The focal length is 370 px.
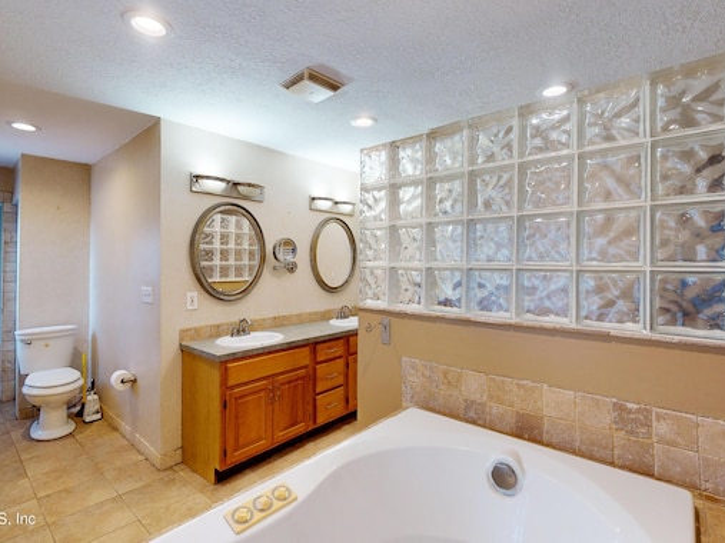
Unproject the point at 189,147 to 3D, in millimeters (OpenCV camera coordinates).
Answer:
(-1188, -849, 2496)

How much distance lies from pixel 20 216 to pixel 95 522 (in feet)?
8.59

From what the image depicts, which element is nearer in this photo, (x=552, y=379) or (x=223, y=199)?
(x=552, y=379)

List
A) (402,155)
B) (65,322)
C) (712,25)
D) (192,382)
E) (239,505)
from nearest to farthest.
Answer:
(239,505), (712,25), (402,155), (192,382), (65,322)

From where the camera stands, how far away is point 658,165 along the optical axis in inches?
50.9

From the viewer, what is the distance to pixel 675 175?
1.27 metres

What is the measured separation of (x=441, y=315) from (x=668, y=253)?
2.88ft

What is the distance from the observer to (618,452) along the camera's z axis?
1.35 meters

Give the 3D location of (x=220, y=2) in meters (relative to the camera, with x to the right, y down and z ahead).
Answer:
(-0.50, -0.95, 1.28)

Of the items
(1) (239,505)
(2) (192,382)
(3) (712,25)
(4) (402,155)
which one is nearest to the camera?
(1) (239,505)

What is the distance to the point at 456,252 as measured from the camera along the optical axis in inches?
69.2

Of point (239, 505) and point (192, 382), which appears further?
point (192, 382)

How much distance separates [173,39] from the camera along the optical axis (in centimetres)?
150

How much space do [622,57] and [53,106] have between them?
301 centimetres

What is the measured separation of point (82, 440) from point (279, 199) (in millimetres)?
2394

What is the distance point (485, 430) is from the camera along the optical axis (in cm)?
158

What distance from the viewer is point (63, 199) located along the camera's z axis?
3.28 m

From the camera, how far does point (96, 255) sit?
3.29 metres

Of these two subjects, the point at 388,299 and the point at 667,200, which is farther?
the point at 388,299

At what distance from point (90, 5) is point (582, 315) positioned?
2137 mm

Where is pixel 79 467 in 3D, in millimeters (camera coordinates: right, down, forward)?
(-1864, 1294, 2377)

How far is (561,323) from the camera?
147cm

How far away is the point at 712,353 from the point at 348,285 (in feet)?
9.52
